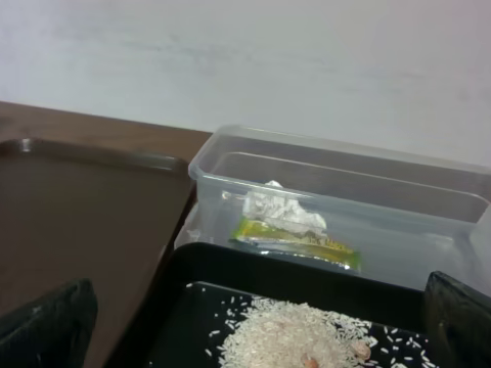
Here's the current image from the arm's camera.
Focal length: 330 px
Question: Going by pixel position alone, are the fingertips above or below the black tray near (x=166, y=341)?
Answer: Above

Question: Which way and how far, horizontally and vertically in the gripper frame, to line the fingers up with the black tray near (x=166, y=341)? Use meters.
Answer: Left: 0.068 m, down: 0.149 m

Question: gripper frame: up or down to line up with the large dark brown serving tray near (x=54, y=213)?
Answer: Down

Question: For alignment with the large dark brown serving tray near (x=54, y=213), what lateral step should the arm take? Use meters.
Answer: Left: 0.229 m

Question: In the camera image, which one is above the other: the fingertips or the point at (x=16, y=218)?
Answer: The point at (x=16, y=218)

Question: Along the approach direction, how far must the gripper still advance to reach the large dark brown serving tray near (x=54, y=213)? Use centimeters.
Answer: Approximately 25.6 cm

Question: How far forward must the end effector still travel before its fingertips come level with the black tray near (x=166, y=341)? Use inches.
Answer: Approximately 4.3 in

